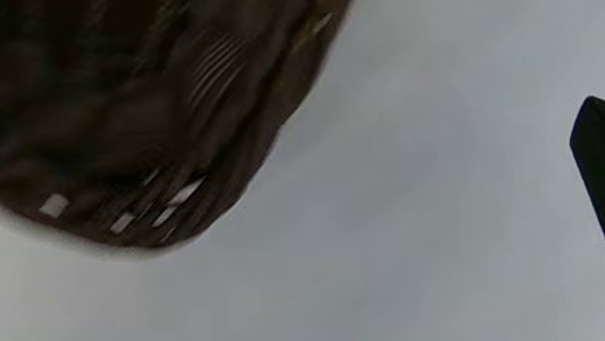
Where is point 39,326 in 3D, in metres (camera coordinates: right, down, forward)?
(-0.099, 0.059, 0.275)

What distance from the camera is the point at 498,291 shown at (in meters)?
0.300

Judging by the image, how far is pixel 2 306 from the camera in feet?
0.891

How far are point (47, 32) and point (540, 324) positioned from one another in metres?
0.214

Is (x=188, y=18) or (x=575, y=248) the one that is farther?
(x=575, y=248)

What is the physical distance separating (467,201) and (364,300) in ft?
0.176

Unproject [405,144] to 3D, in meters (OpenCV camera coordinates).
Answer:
(0.037, -0.010, 0.286)

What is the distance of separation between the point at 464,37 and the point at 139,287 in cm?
15.1

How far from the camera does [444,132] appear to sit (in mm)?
288

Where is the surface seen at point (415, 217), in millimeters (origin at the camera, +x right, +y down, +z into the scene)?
(41, 18, 291)

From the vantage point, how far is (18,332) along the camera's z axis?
0.274 metres

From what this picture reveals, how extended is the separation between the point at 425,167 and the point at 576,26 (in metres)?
0.076

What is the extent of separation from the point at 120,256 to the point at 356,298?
0.297ft

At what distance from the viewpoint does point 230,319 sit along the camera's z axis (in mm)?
285

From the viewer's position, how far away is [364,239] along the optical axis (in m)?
0.289

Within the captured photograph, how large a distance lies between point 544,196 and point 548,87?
41 mm

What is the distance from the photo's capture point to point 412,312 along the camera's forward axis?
0.296 metres

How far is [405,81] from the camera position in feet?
0.929

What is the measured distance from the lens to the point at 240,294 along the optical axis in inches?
11.21

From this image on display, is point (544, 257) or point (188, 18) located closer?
point (188, 18)

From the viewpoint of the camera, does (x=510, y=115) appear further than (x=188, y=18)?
Yes
